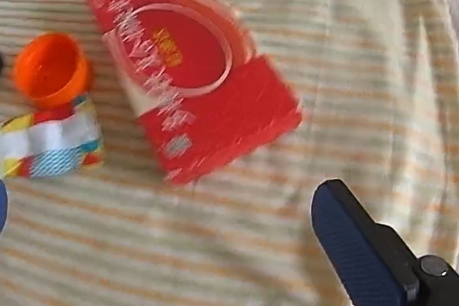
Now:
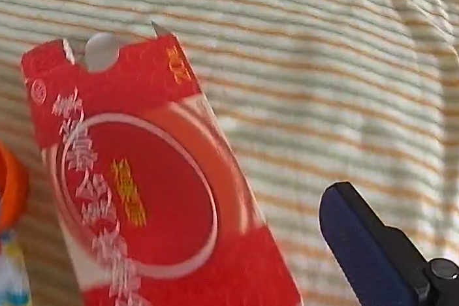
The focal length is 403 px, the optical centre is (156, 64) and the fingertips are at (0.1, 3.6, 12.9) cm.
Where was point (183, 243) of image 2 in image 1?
[209, 70]
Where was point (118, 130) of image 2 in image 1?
[157, 13]
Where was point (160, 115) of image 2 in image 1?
[185, 1]
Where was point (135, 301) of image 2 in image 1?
[179, 115]
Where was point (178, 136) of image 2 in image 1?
[199, 10]
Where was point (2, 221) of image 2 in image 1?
[76, 92]
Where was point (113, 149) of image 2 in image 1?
[155, 24]
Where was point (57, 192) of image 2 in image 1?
[117, 58]
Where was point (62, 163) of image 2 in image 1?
[119, 38]
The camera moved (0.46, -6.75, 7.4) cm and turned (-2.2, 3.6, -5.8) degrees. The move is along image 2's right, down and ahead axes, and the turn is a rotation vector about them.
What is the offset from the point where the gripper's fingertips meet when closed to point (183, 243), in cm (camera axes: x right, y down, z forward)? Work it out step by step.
Same point in image 1: (209, 70)
Lens distortion: significant, but it mostly cancels in the depth
Corrected for the turn = (209, 70) rotated by (2.2, -3.6, 5.8) degrees = (183, 59)
Shift in y = 59 − 243 = -184 px
Pixels from centre = 59 − 64 = -5 px
Depth = (focal length × move down − pixels from centre × move ahead) / shift = (403 × (-6.75) − (-5) × 7.4) / (-184) = (-2720.25 − (-37)) / (-184) = -2683.25 / (-184) = 14.6 cm
Right of the camera ≈ 1.1 cm
Down from the camera ≈ 7.0 cm
From the fingertips = (right, down, depth) − fingertips = (1.1, 7.0, 14.6) − (0.1, 3.6, 12.9) = (1.0, 3.4, 1.7) cm
Would closing now pinch that exact spot? no
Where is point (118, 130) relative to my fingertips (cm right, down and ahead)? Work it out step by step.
Same point in image 1: (157, 13)
Lens distortion: small
Corrected for the turn = (157, 13) rotated by (2.2, -3.6, 5.8) degrees = (138, -4)
Shift in y = -4 − 130 = -134 px
Pixels from centre = -4 − 64 = -68 px
Depth = (focal length × move down − pixels from centre × move ahead) / shift = (403 × (-6.75) − (-68) × 7.4) / (-134) = (-2720.25 − (-503.2)) / (-134) = -2217.05 / (-134) = 16.5 cm
Right of the camera = (x − centre x) × depth / focal length = (118 − 156) × 16.5 / 403 = -1.6 cm
Down from the camera = (y − centre y) × depth / focal length = (130 − 64) × 16.5 / 403 = 2.7 cm
From the fingertips = (right, down, depth) − fingertips = (-1.6, 2.7, 16.5) − (0.1, 3.6, 12.9) = (-1.7, -0.9, 3.6) cm
Would closing now pinch that exact spot? no
